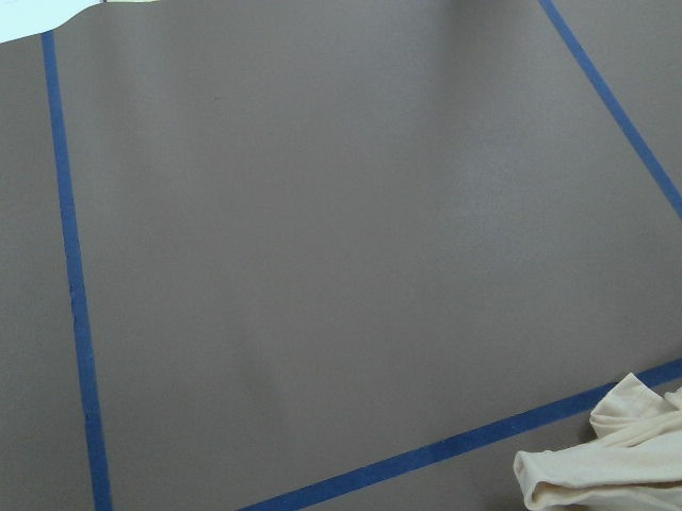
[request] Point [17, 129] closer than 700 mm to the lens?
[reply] yep
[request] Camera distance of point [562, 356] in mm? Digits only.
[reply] 300
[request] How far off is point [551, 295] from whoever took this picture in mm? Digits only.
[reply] 314
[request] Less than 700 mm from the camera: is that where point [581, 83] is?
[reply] yep
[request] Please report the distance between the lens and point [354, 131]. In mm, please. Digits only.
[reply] 365
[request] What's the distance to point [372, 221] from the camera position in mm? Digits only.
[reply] 337
